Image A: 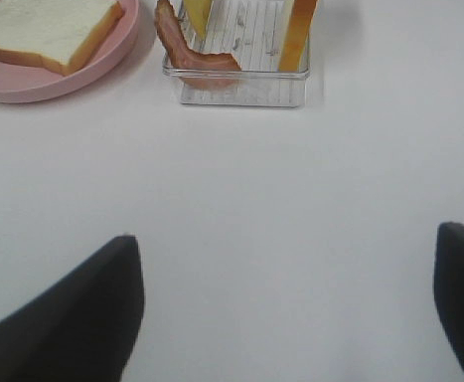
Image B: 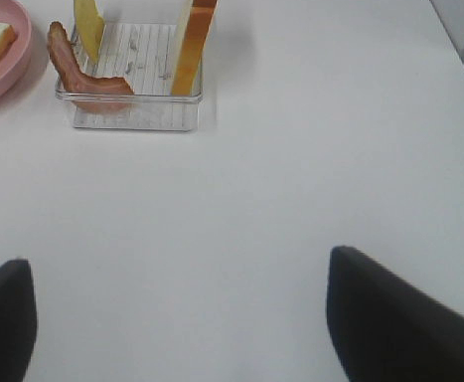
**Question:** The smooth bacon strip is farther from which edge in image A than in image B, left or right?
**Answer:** left

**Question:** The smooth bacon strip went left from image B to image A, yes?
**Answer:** no

